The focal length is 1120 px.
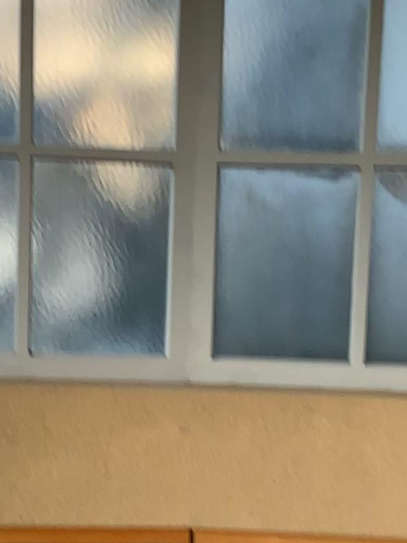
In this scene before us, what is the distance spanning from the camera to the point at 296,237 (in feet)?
12.5

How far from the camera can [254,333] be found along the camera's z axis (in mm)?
3797

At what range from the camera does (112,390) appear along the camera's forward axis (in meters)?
3.62

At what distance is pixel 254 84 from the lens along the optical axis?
12.5 ft

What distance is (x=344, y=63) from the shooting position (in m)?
3.78

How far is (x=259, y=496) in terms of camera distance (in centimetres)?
361

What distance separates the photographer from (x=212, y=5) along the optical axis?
3739mm

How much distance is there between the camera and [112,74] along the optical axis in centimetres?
375

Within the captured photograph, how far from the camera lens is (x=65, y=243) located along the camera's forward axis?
12.3ft
